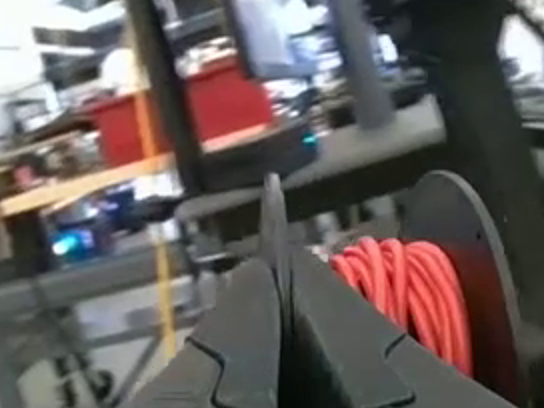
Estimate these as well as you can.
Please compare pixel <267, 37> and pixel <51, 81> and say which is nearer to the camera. pixel <267, 37>
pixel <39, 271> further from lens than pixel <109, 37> nope
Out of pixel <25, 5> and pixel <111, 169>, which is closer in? pixel <111, 169>
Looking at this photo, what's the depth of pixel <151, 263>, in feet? 6.9 ft
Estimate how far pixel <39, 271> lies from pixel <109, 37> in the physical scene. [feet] 10.3 ft
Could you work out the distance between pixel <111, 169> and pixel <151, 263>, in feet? 1.2 ft
